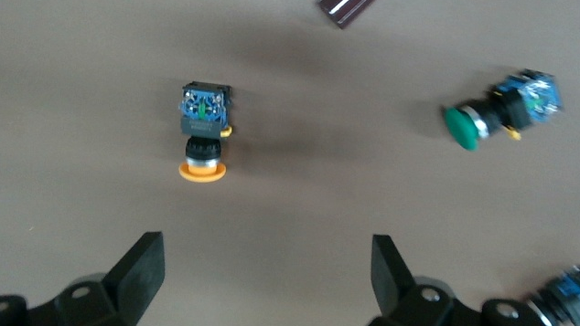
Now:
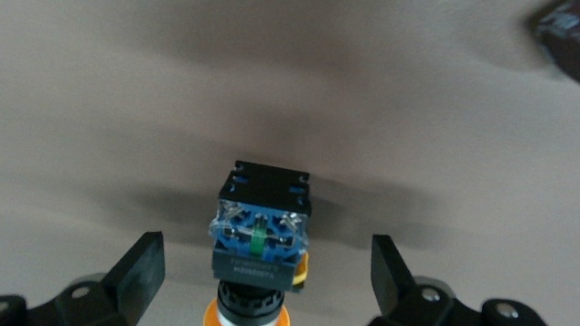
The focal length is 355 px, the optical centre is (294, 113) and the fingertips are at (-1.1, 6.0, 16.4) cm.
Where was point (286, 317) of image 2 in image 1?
[224, 166]
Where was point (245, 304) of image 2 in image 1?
[198, 148]
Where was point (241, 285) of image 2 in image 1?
[195, 137]
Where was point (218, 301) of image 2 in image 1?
[186, 152]
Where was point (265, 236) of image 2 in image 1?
[205, 108]
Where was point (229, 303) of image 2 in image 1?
[190, 149]
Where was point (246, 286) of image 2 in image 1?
[198, 138]
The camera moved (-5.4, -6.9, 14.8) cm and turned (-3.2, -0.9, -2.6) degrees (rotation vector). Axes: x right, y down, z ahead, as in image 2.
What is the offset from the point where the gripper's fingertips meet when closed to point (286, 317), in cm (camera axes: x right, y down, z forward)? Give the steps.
Same point in image 1: (224, 166)
Lens distortion: small
With the camera's turn undone = (224, 166) rotated by (3.2, 0.9, 2.6) degrees = (228, 143)
Disparity in y = 143 - 317 = -174 px
Pixels from centre = 143 - 113 = 30 px
Depth = (focal length · move down - pixels from centre · move ahead) / disparity = (355 · (-6.9) - 30 · 14.8) / (-174) = (-2449.5 - 444) / (-174) = -2893.5 / (-174) = 16.6 cm
Right of the camera = (x - centre x) · depth / focal length = (286 - 294) · 16.6 / 355 = -0.4 cm
Down from the camera = (y - centre y) · depth / focal length = (317 - 113) · 16.6 / 355 = 9.5 cm
From the fingertips = (right, down, depth) - fingertips = (-0.4, 9.5, 16.6) - (-1.1, 6.0, 16.4) = (0.7, 3.5, 0.2) cm
Between the fingers? no
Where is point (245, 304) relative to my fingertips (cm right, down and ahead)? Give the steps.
Same point in image 1: (198, 148)
Lens distortion: small
With the camera's turn undone = (198, 148) rotated by (3.2, 0.9, 2.6) degrees = (203, 124)
Disparity in y = 124 - 304 = -180 px
Pixels from centre = 124 - 113 = 11 px
Depth = (focal length · move down - pixels from centre · move ahead) / disparity = (355 · (-6.9) - 11 · 14.8) / (-180) = (-2449.5 - 162.8) / (-180) = -2612.3 / (-180) = 14.5 cm
Right of the camera = (x - centre x) · depth / focal length = (245 - 294) · 14.5 / 355 = -2.0 cm
Down from the camera = (y - centre y) · depth / focal length = (304 - 113) · 14.5 / 355 = 7.8 cm
From the fingertips = (right, down, depth) - fingertips = (-2.0, 7.8, 14.5) - (-1.1, 6.0, 16.4) = (-0.9, 1.8, -1.9) cm
Between the fingers? maybe
